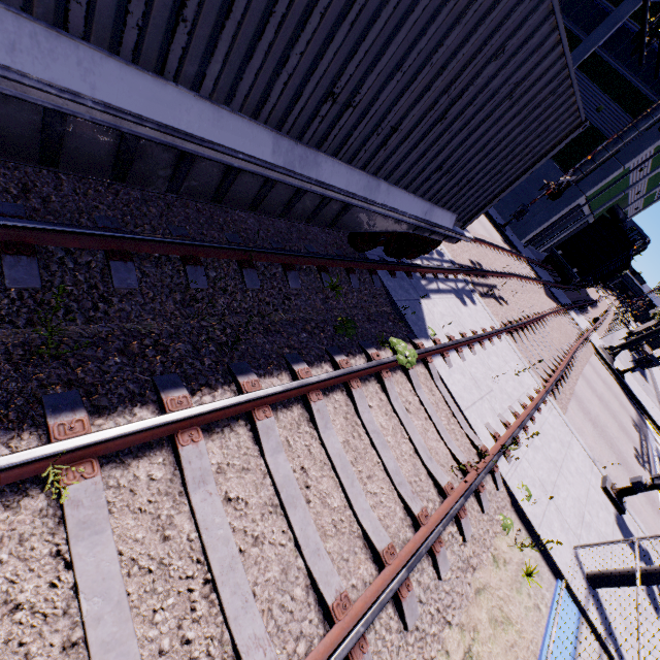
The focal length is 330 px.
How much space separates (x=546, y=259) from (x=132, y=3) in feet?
96.5

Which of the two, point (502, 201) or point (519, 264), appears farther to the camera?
point (502, 201)

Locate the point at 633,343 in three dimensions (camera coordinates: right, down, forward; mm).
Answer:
(18679, 856, 20297)

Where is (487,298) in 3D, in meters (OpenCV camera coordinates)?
(5.69, -1.14, 11.94)

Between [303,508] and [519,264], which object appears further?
[519,264]

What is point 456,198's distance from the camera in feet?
20.2

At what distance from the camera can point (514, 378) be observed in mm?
8617

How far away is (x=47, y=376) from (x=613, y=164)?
32.0 m

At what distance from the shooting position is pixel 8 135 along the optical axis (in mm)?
2252

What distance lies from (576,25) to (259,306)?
113 feet

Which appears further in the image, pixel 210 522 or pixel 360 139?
pixel 360 139

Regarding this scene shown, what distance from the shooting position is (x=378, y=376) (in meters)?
5.02

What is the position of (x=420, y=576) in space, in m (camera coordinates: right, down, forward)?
(0.99, 2.70, 3.61)

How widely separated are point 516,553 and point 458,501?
1835 millimetres

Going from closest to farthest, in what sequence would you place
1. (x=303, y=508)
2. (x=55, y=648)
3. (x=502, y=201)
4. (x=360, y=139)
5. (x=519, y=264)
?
(x=55, y=648) < (x=303, y=508) < (x=360, y=139) < (x=519, y=264) < (x=502, y=201)

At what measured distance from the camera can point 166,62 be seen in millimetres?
2363

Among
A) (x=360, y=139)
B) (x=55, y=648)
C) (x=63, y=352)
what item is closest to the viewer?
(x=55, y=648)

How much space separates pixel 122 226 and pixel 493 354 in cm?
848

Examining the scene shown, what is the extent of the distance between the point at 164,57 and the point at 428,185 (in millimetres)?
4115

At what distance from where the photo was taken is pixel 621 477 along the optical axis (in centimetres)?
1053

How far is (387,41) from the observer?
9.79 feet

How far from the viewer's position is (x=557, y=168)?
25031 mm

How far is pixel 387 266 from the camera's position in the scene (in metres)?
7.28
